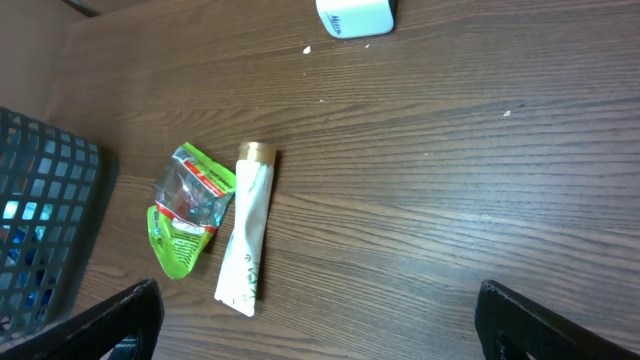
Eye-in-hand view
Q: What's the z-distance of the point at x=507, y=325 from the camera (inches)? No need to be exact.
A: 3 inches.
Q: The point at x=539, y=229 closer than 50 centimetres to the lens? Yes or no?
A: Yes.
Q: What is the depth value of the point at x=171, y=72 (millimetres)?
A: 597 millimetres.
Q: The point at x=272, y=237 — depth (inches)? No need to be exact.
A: 17 inches.
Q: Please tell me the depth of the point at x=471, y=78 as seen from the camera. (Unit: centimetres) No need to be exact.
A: 35 centimetres.
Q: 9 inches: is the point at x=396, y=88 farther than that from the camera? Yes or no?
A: Yes.
